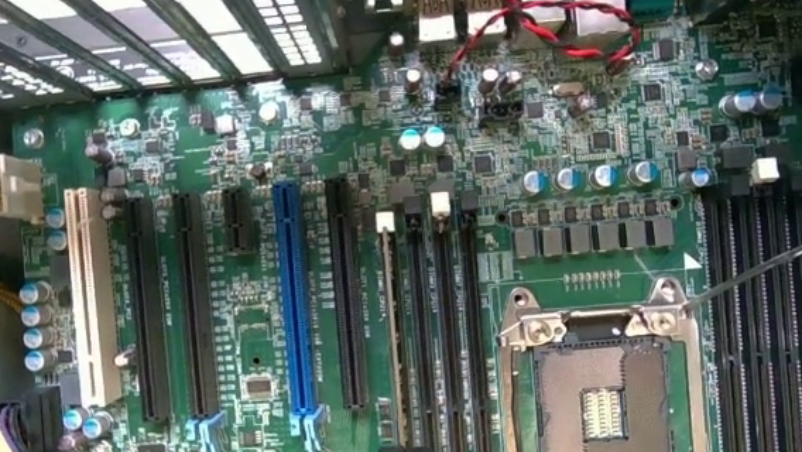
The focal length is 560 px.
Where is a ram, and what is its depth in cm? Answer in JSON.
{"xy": [397, 336], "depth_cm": 21.4}
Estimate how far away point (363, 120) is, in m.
0.223
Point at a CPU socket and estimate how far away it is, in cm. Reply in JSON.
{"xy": [602, 406], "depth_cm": 21.6}
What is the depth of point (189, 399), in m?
0.224
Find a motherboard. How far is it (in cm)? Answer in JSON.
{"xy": [588, 151], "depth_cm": 21.6}
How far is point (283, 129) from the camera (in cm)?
22.5
